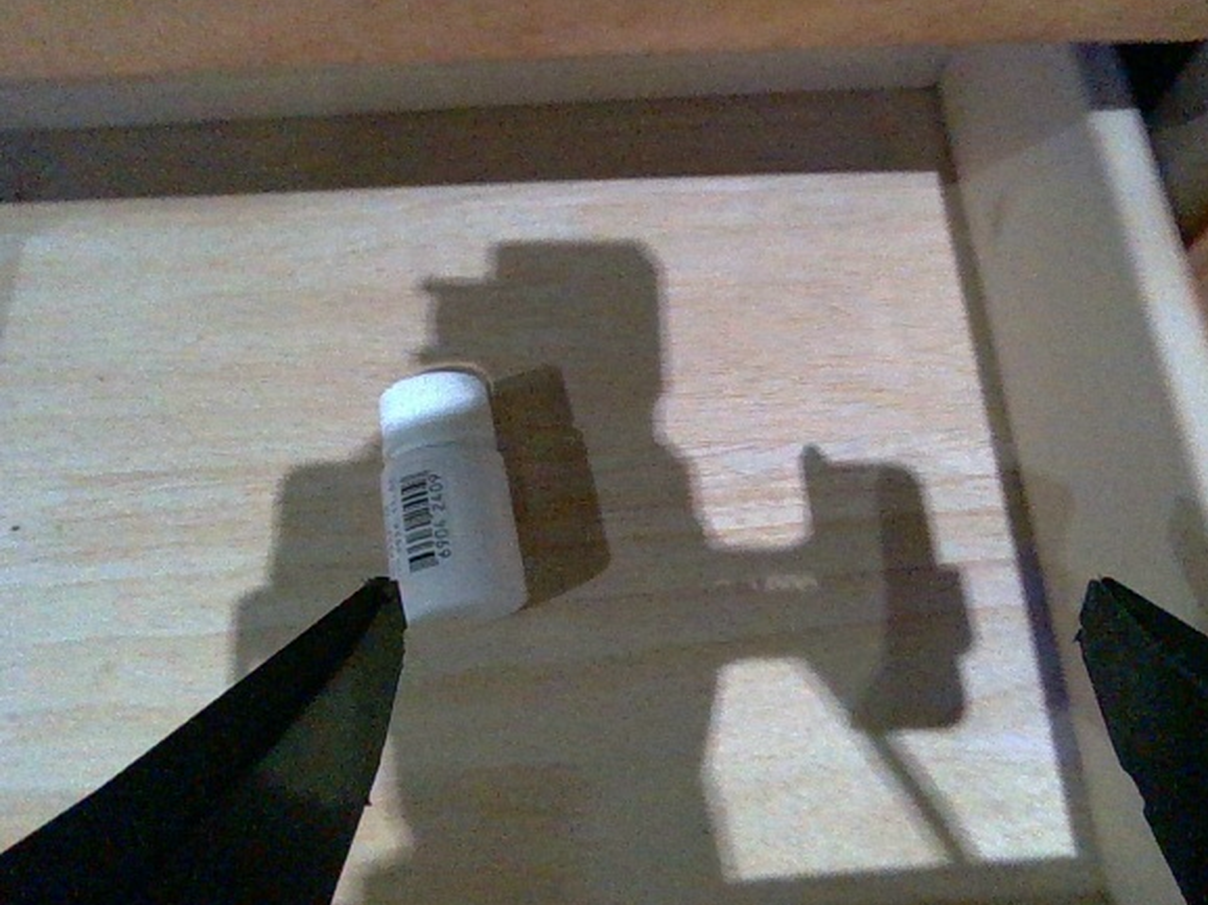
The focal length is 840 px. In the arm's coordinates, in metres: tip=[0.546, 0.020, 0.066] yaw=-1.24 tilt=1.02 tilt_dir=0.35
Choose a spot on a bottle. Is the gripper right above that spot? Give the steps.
Bottle: pixel (448, 492)
Spot straight below the gripper: (709, 738)
Error right in the image ≈ -0.060 m
Error up in the image ≈ 0.047 m
Image right, in the arm's axes = (cos(yaw), sin(yaw)) = (cos(-1.24), sin(-1.24)) = (0.325, -0.946)
Image up, in the arm's axes = (-sin(yaw), cos(yaw)) = (0.946, 0.325)
Move = error right × image right + error up × image up = -0.060 × (0.325, -0.946) + 0.047 × (0.946, 0.325) = (0.025, 0.072) m
Target = tip + move = (0.546, 0.020) + (0.025, 0.072) = (0.571, 0.092) m
Length of the move = √(0.025² + 0.072²) = 0.076 m
Lined up (within 0.02 m)? 0.076 ≥ 0.02, so no
